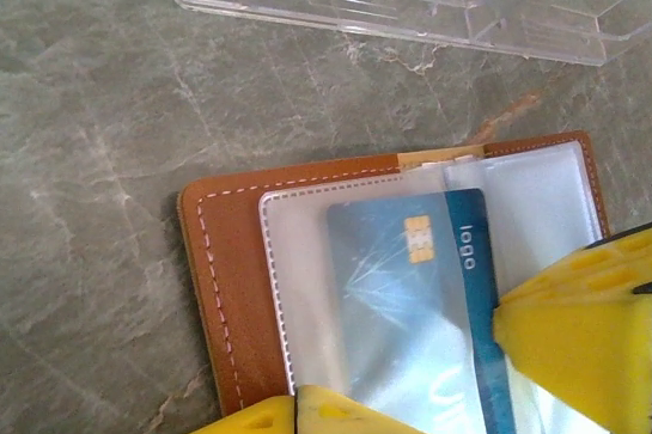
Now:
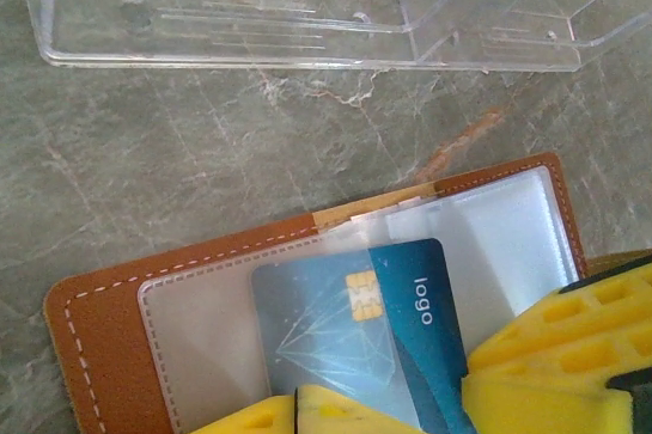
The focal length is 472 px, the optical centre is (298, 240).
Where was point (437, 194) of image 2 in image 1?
[486, 155]
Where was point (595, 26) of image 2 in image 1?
[617, 27]
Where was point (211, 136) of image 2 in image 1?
[305, 85]
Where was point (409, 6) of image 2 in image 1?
out of view
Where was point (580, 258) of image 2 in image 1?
[605, 228]
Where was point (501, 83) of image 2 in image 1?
[539, 69]
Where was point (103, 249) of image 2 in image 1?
[219, 171]
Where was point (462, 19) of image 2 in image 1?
[507, 8]
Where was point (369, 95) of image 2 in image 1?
[430, 65]
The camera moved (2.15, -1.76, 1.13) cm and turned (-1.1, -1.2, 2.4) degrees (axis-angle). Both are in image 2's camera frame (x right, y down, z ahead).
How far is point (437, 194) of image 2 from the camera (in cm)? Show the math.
Match in image 1: (486, 155)
Lens distortion: small
Without the rotation = (486, 155) rotated by (1.1, 1.2, -2.4) degrees = (494, 137)
Parallax in x = 494 − 437 = 57 px
Pixels from centre = 494 − 298 = 196 px
Depth = (focal length × move right − pixels from centre × move ahead) ÷ parallax = (472 × 2.15 − 196 × 1.13) ÷ 57 = (1014.8 − 221.48) ÷ 57 = 793.32 ÷ 57 = 13.9 cm
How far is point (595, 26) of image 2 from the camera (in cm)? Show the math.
Match in image 1: (617, 27)
Lens distortion: small
Without the rotation = (617, 27) rotated by (1.1, 1.2, -2.4) degrees = (625, -1)
Parallax in x = 625 − 595 = 30 px
Pixels from centre = 625 − 298 = 327 px
Depth = (focal length × move right − pixels from centre × move ahead) ÷ parallax = (472 × 2.15 − 327 × 1.13) ÷ 30 = (1014.8 − 369.51) ÷ 30 = 645.29 ÷ 30 = 21.5 cm
